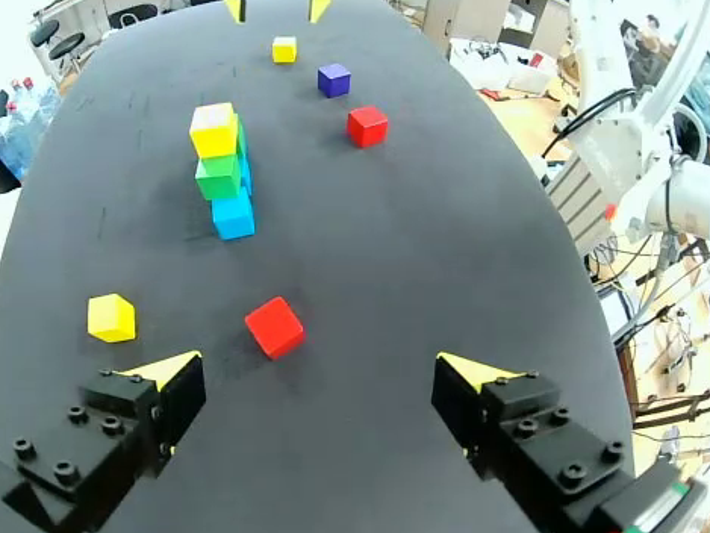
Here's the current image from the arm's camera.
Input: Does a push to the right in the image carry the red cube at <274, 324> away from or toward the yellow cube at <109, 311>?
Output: Away from
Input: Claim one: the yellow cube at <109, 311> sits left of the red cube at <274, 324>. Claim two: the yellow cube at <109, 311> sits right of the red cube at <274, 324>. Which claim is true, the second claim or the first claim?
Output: The first claim
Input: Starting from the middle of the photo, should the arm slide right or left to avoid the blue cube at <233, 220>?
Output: Right
